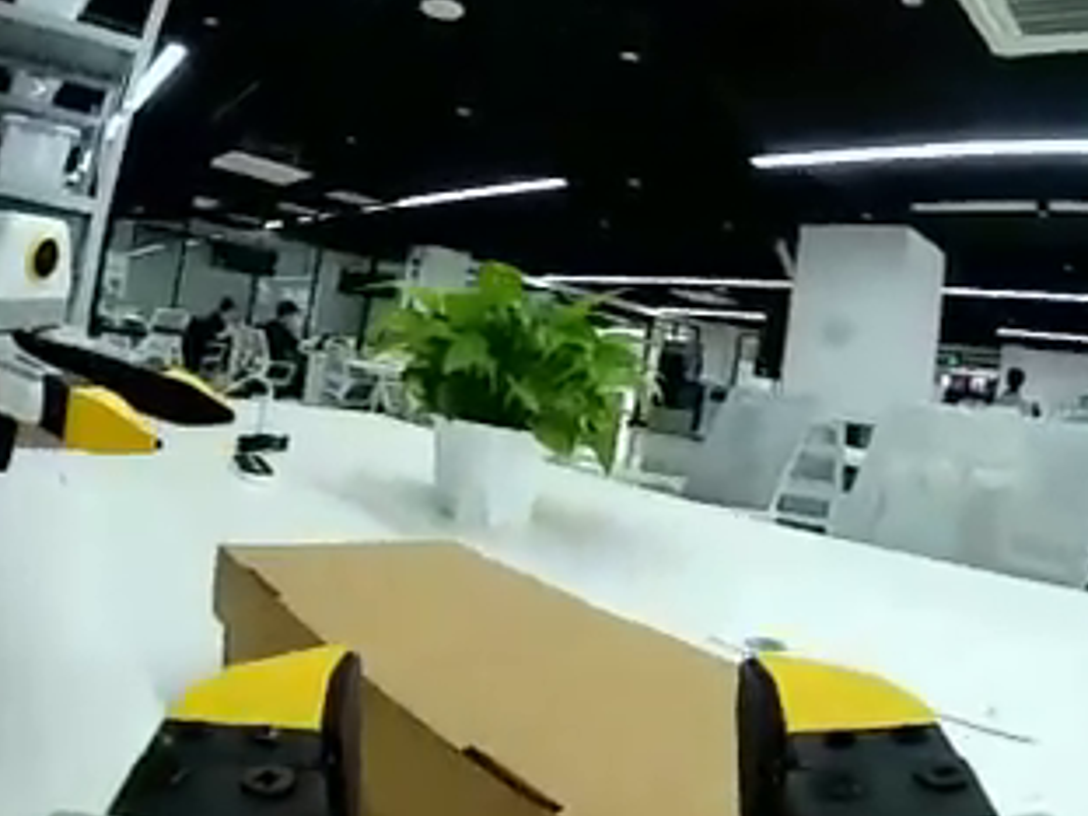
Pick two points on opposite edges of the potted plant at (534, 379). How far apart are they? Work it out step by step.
Physical span ≈ 25.7 cm
Endpoints: (438, 419), (626, 342)
Apparent span = √((626 - 438)² + (419 - 342)²) = 203 px
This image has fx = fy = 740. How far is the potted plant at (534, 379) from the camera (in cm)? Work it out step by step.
Depth = focal length · physical span / apparent span = 740 · 25.7 / 203 = 93.7 cm
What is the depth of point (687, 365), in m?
5.440
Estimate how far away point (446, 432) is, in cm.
93.6
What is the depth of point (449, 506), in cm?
94.8
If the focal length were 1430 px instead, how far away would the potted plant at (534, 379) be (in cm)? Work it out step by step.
Depth = focal length · physical span / apparent span = 1430 · 25.7 / 203 = 181.0 cm
